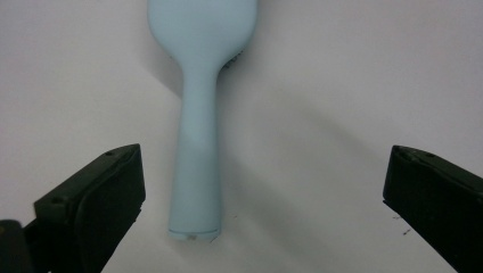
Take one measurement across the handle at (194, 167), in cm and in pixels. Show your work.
Real size ~ 9.6 cm
Endpoints: (194, 71), (194, 239)
Size in the image = 239 - 71 = 168 px
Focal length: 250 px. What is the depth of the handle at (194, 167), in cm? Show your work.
Distance = focal length * real size / size in the image = 250 * 9.6 / 168 = 14.3 cm
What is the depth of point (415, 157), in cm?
7.6
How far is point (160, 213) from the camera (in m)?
0.160
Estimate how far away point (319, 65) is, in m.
0.188
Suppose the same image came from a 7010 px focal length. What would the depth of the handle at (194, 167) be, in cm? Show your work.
Distance = focal length * real size / size in the image = 7010 * 9.6 / 168 = 400.6 cm
